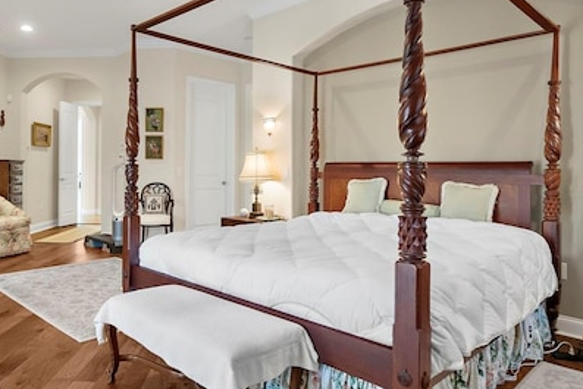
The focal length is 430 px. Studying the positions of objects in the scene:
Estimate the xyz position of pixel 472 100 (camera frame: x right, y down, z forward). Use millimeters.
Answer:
(1491, -806, 3865)

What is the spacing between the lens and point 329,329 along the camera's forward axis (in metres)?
1.80

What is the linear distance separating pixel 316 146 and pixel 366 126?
1.73 feet

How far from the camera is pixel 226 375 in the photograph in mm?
1561

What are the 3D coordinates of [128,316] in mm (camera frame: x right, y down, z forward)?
(-776, 574, 1992)

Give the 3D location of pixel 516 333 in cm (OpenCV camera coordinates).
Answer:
(127, 80, 278)

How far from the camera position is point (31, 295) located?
144 inches

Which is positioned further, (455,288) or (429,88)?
(429,88)

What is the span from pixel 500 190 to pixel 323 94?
6.60 feet

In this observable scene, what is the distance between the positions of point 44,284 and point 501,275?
388cm

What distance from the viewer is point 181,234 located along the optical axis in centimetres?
268

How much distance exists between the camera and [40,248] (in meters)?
5.74

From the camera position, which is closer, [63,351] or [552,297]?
[63,351]

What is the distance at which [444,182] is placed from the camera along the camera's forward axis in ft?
12.6

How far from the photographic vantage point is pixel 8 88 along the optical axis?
6106 mm

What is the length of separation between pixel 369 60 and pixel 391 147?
0.92 m

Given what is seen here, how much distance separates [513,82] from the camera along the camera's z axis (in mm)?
3678

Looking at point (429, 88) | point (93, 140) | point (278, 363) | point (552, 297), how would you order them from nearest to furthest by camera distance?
point (278, 363), point (552, 297), point (429, 88), point (93, 140)

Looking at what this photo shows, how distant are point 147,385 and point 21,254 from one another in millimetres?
4059

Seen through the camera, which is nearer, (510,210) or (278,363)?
(278,363)

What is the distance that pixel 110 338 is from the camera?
2303mm

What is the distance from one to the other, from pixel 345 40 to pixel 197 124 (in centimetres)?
269

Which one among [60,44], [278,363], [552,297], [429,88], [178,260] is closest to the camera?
[278,363]
